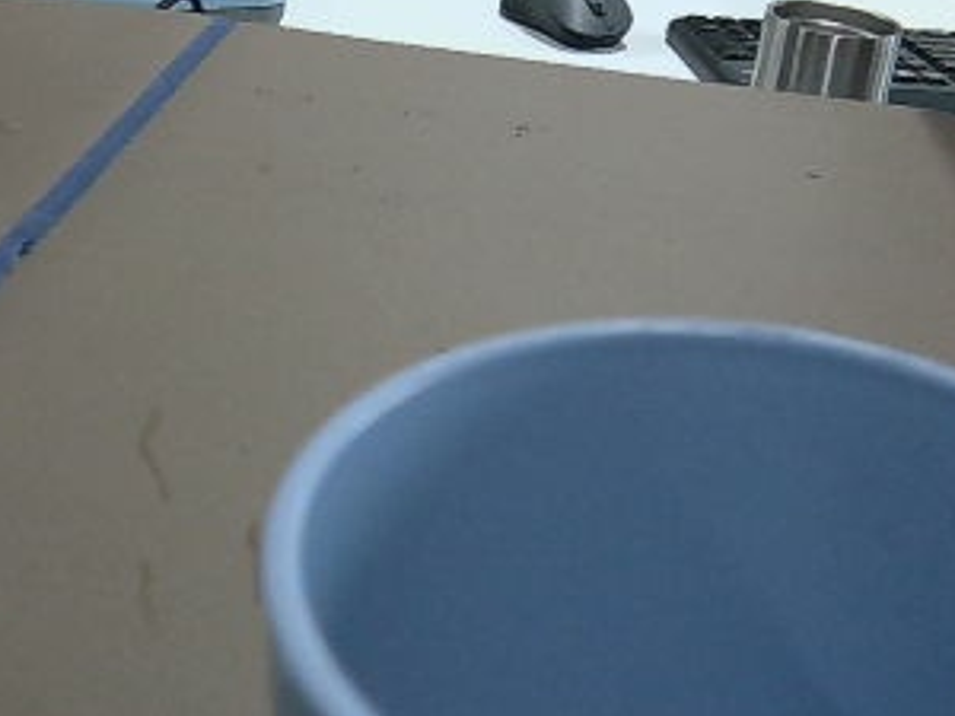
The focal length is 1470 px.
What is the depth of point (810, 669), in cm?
15.6
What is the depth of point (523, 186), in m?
0.466
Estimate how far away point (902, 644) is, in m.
0.151
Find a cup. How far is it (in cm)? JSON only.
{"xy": [816, 49], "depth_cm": 60.7}
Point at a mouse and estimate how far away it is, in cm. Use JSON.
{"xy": [561, 1], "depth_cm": 97.5}
